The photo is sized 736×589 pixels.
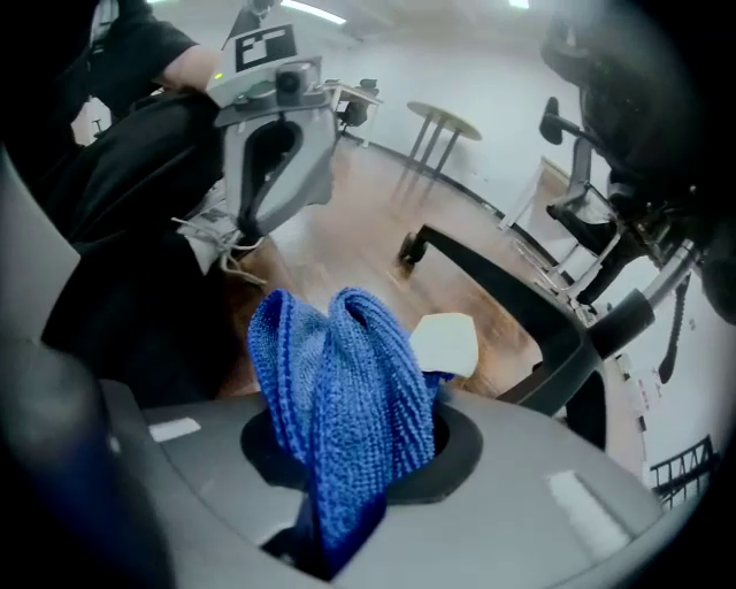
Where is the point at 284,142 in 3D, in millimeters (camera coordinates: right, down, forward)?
(-69, -125, 113)

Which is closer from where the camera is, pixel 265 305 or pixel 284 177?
pixel 265 305

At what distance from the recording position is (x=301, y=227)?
14.25 inches

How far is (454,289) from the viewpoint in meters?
0.383

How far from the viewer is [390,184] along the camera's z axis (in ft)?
2.950

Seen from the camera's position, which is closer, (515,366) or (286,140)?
(286,140)

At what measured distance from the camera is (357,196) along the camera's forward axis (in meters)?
0.602

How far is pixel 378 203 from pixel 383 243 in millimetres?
297

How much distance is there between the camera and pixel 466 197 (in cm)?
182.9

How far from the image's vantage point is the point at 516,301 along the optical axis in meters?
0.204

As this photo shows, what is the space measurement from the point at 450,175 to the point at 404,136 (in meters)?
0.886

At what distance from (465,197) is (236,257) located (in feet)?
7.747

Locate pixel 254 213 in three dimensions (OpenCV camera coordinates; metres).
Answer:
(-0.074, -0.051, 0.099)

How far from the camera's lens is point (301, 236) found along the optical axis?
1.114 feet

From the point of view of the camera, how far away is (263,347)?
6.6 centimetres

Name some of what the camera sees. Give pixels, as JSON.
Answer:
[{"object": "bunched blue cloth", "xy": [339, 391]}, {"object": "white tag", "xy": [446, 343]}]

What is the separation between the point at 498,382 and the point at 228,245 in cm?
48.6

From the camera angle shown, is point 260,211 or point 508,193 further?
point 508,193
